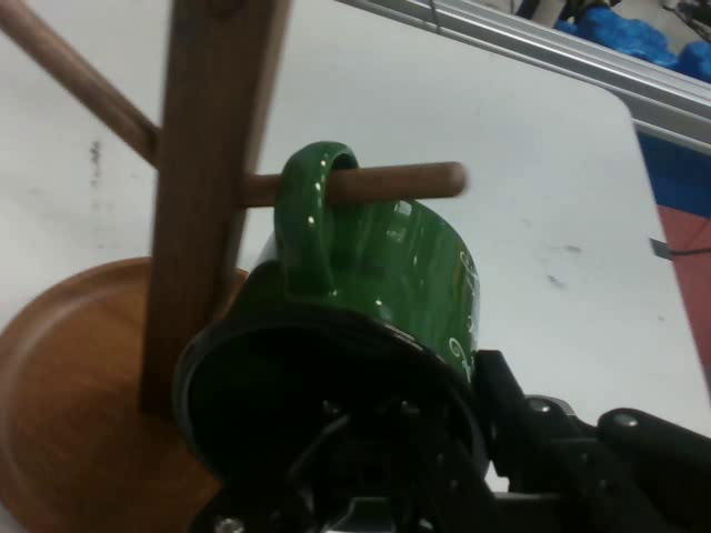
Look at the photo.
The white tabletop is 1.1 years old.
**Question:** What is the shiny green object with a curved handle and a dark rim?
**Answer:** a mug

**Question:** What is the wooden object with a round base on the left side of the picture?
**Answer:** a mug tree

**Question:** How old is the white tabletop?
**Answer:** 1.1 years

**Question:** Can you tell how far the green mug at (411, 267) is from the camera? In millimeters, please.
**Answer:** 165 millimeters

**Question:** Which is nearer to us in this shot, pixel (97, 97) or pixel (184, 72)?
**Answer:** pixel (184, 72)

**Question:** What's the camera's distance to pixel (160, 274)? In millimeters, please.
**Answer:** 207 millimeters

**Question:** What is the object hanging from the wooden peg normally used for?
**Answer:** It is used for drinking hot drinks such as coffee or tea.

